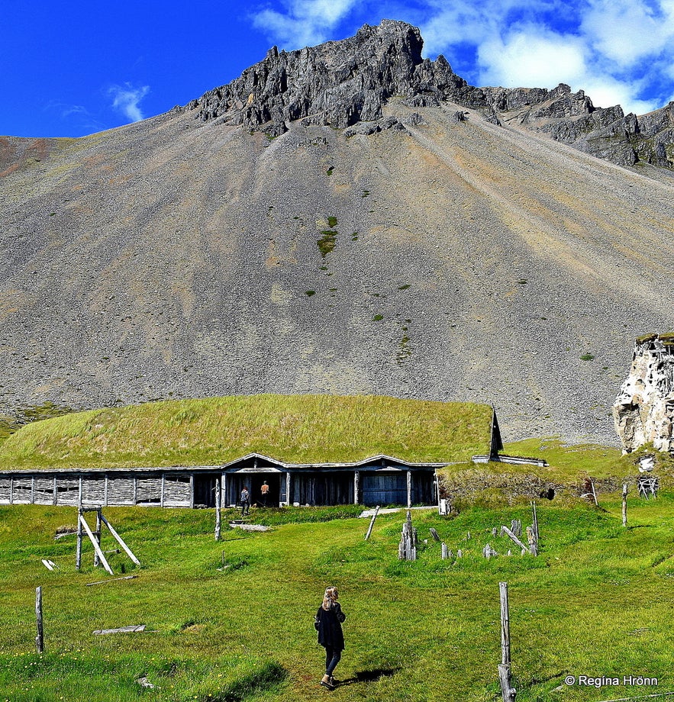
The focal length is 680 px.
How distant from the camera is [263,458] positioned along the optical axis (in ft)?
138

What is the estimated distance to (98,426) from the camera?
4788 centimetres

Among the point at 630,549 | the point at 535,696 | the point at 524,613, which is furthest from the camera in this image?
the point at 630,549

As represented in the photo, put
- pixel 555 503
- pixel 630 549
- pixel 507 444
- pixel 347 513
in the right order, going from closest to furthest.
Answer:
pixel 630 549 → pixel 555 503 → pixel 347 513 → pixel 507 444

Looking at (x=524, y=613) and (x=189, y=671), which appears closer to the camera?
(x=189, y=671)

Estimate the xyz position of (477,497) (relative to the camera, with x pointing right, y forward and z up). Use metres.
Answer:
(6.58, 31.92, -6.85)

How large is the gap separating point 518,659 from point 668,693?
3.14m

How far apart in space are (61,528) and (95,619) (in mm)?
20502

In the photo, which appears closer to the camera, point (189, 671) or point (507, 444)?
point (189, 671)

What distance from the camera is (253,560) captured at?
26.4 metres

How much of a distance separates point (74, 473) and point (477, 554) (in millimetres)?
30632

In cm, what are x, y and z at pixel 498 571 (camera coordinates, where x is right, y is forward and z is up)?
(520, 2198, -711)

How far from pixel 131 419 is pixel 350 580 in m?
29.7

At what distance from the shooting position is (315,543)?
29.7m

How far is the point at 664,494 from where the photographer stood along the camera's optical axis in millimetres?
39406

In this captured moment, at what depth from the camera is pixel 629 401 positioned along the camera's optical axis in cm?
4984

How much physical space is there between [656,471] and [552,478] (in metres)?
13.4

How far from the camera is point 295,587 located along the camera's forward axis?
21.7 m

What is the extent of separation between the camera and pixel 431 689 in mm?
13086

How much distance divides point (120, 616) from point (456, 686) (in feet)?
33.8

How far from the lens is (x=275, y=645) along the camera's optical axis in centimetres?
1582

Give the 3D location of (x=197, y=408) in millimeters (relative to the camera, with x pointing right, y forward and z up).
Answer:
(-9899, 48281, -4084)

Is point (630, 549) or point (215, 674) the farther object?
point (630, 549)
